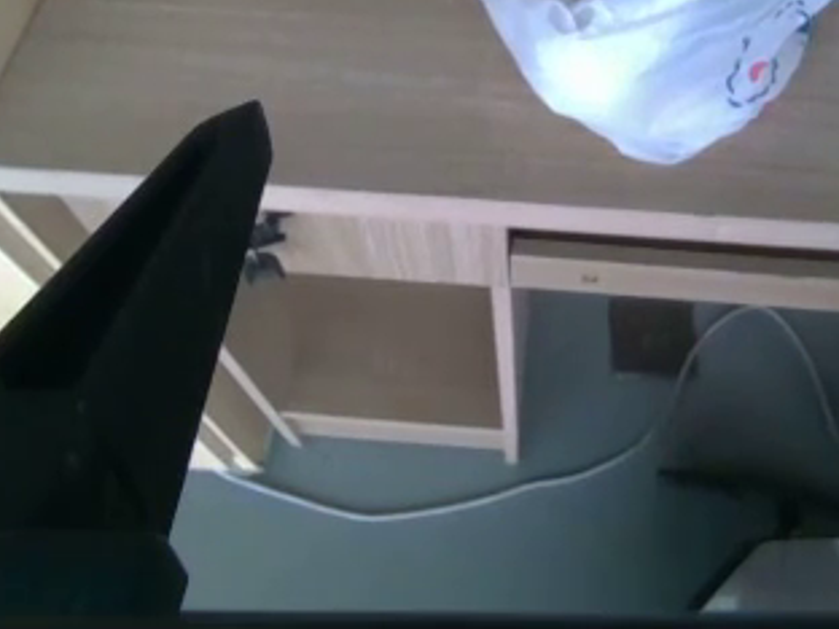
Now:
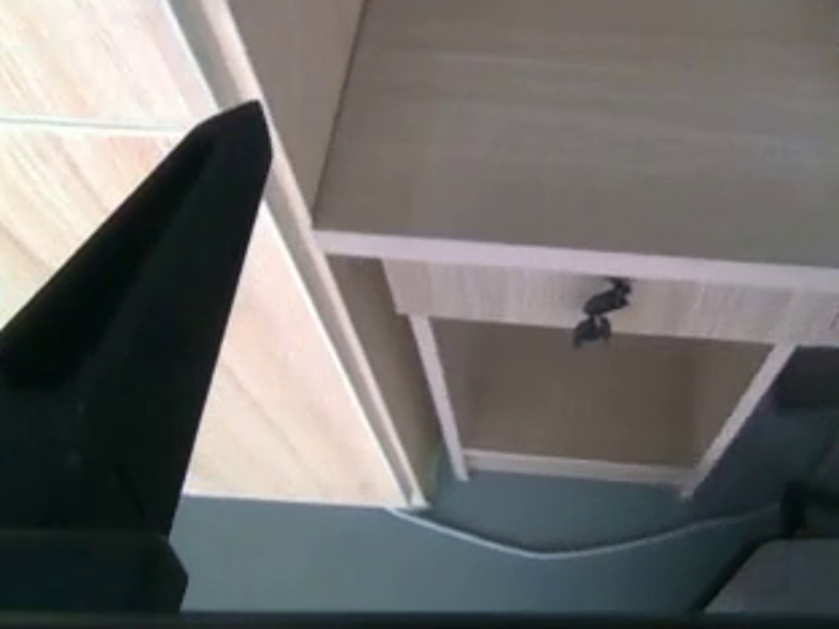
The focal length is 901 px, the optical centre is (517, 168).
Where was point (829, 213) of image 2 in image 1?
[458, 146]
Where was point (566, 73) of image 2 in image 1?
[238, 19]
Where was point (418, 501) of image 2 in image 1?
[244, 464]
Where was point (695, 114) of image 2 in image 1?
[353, 56]
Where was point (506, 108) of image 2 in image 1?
[172, 52]
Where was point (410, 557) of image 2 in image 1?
[237, 519]
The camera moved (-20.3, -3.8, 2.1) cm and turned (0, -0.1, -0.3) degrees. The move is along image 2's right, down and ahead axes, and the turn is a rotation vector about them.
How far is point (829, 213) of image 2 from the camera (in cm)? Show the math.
In image 1: (458, 146)
Lens distortion: small
Corrected for the turn = (458, 146) rotated by (0, 0.1, 0.3) degrees = (460, 146)
Shift in x = 460 − 829 = -369 px
Pixels from centre = 460 − 517 = -57 px
Depth = (focal length × move right − pixels from centre × move ahead) ÷ shift = (901 × (-20.3) − (-57) × 2.1) ÷ (-369) = (-18290.3 − (-119.7)) ÷ (-369) = -18170.6 ÷ (-369) = 49.2 cm
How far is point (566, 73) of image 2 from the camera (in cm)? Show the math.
In image 1: (238, 19)
Lens distortion: small
Corrected for the turn = (238, 19) rotated by (0, 0.1, 0.3) degrees = (241, 18)
Shift in x = 241 − 566 = -325 px
Pixels from centre = 241 − 517 = -276 px
Depth = (focal length × move right − pixels from centre × move ahead) ÷ shift = (901 × (-20.3) − (-276) × 2.1) ÷ (-325) = (-18290.3 − (-579.6)) ÷ (-325) = -17710.7 ÷ (-325) = 54.5 cm
